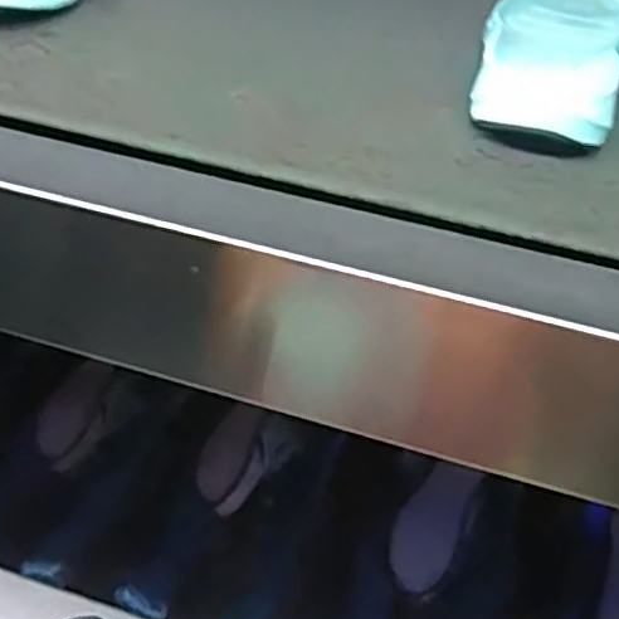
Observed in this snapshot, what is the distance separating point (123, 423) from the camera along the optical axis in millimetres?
792

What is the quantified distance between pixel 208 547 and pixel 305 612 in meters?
0.12

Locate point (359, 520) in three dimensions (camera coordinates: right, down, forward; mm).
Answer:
(49, 206, 734)

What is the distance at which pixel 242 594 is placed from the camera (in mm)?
726

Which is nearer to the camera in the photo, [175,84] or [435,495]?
[175,84]

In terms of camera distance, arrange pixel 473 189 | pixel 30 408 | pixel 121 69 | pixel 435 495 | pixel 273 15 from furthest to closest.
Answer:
pixel 30 408 → pixel 435 495 → pixel 273 15 → pixel 121 69 → pixel 473 189

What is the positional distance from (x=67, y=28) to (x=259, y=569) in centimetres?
50.3

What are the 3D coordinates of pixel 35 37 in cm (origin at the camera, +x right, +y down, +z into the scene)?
(-15.7, -15.6, 46.2)

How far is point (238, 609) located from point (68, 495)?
0.21 metres

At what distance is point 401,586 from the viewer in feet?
2.27

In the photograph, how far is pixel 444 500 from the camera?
722mm

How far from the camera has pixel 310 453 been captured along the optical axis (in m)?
0.77

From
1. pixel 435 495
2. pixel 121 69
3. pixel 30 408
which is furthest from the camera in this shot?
pixel 30 408

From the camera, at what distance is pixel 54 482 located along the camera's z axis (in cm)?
77.4

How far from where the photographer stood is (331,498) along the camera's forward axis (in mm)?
749

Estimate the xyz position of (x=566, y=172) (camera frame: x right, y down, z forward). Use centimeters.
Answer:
(12.4, -6.5, 37.0)

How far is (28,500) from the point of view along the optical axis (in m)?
0.77

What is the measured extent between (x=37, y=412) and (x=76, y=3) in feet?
1.47

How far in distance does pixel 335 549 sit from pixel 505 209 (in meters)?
0.47

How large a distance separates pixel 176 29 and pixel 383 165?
0.655 feet

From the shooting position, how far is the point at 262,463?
0.76m

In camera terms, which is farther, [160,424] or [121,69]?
[160,424]
